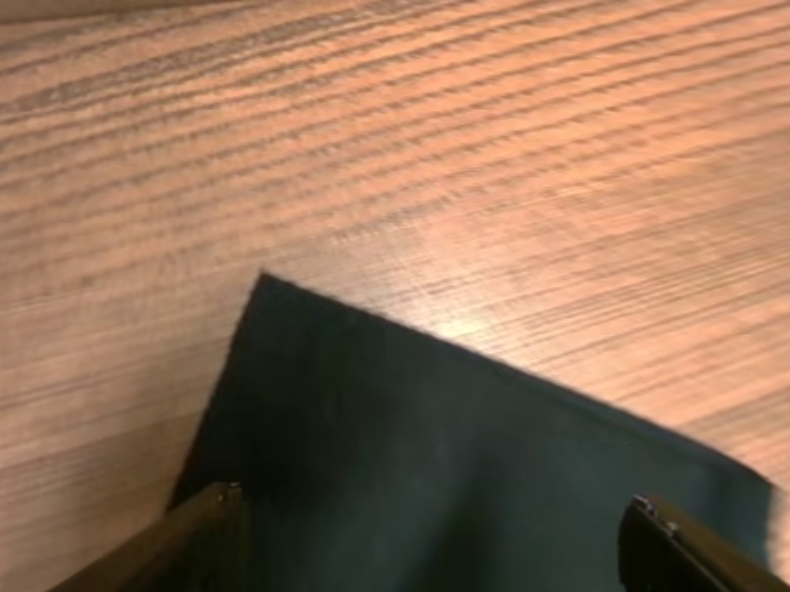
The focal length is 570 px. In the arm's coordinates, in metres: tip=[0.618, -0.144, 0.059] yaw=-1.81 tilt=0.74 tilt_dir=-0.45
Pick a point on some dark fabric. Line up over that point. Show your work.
Dark fabric: pixel (439, 476)
Spot straight below the gripper: (393, 496)
Gap right in the picture ≈ 0.012 m
Gap up in the picture ≈ 0.005 m
Picture right, in the arm's axes = (cos(yaw), sin(yaw)) = (cos(-1.81), sin(-1.81)) = (-0.237, -0.972)
Picture up, in the arm's axes = (-sin(yaw), cos(yaw)) = (0.972, -0.237)
Move = gap right * picture right + gap up * picture up = 0.012 * (-0.237, -0.972) + 0.005 * (0.972, -0.237) = (0.002, -0.013) m
New position = tip + move = (0.618, -0.144) + (0.002, -0.013) = (0.620, -0.157) m
Distance to move = sqrt(0.002^2 + (-0.013)^2) = 0.013 m
Lined up to begin with (within 0.02 m)? 0.013 < 0.02, so yes
